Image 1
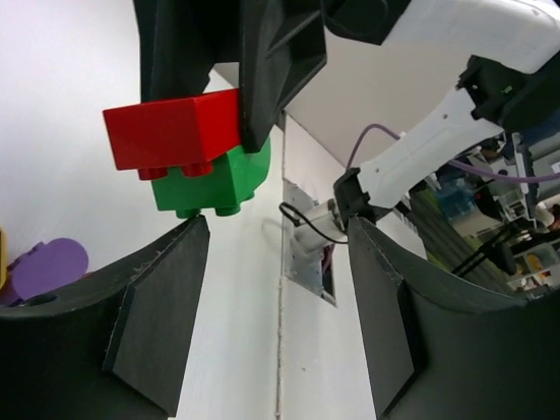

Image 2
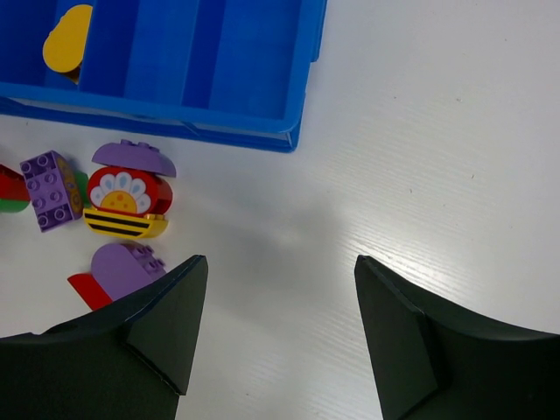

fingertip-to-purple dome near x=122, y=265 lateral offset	13.3 cm left
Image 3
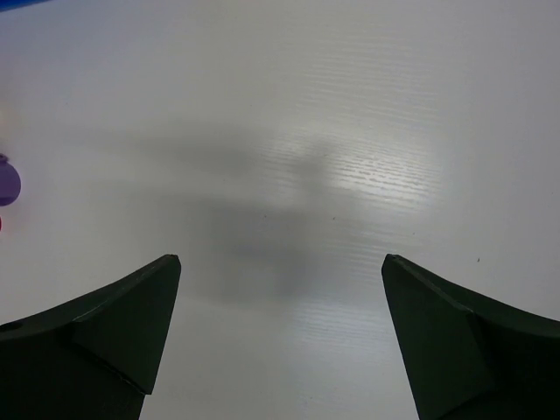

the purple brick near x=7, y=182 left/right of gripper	left
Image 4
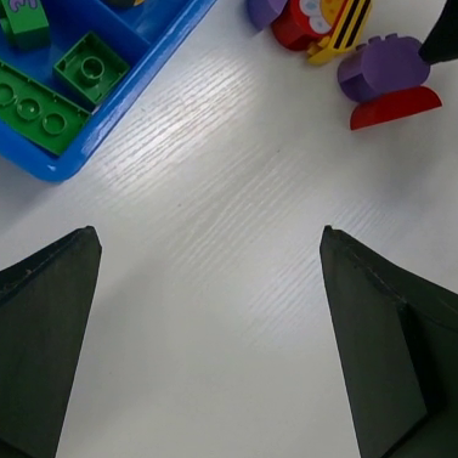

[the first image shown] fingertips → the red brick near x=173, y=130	5.4 cm
